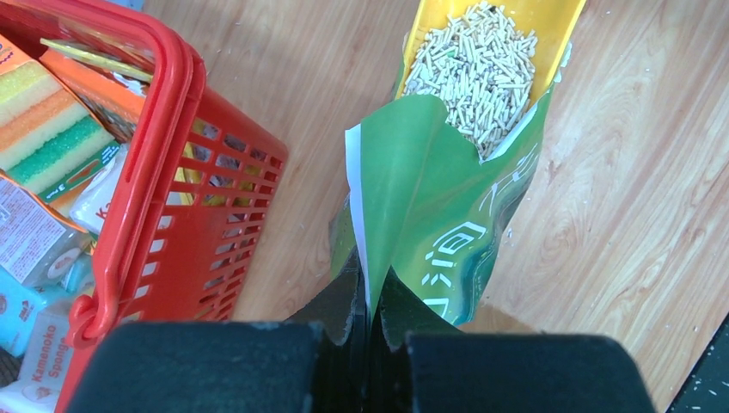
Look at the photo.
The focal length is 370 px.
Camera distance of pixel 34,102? Depth: 10.5 in.
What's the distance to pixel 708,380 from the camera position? 13.9 in, roughly.
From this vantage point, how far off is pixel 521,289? Depth: 14.9 in.
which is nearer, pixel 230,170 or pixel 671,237 Should be pixel 230,170.
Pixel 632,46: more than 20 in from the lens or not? no
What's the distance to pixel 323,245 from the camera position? It's roughly 16.2 in from the lens.
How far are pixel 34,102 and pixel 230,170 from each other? My estimate is 5.7 in.
